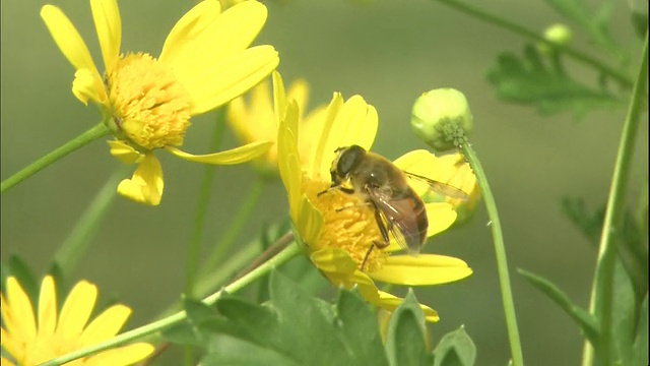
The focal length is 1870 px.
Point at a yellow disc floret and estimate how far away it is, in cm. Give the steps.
Pixel: (148, 102)
Opposite edges: (122, 57), (174, 145)
Apparent size = √((174 - 122)² + (145 - 57)²) = 102 px
Real size ≈ 1.4 cm
Depth = focal length · real size / apparent size = 1870 · 1.4 / 102 = 25.7 cm
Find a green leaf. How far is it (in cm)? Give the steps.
Pixel: (543, 85)
Opposite edges: (491, 68), (620, 105)
Apparent size = √((620 - 491)² + (105 - 68)²) = 134 px
Real size ≈ 2.5 cm
Depth = focal length · real size / apparent size = 1870 · 2.5 / 134 = 34.9 cm
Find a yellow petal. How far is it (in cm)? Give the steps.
Pixel: (289, 159)
Opposite edges: (289, 103), (295, 223)
Apparent size = √((295 - 289)² + (223 - 103)²) = 120 px
Real size ≈ 1.5 cm
Depth = focal length · real size / apparent size = 1870 · 1.5 / 120 = 23.4 cm
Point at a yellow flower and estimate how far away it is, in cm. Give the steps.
Pixel: (356, 224)
Opposite edges: (273, 75), (428, 319)
Apparent size = √((428 - 273)² + (319 - 75)²) = 289 px
Real size ≈ 3.9 cm
Depth = focal length · real size / apparent size = 1870 · 3.9 / 289 = 25.2 cm
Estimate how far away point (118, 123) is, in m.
0.244
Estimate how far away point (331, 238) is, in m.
0.249
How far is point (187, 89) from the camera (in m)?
0.248
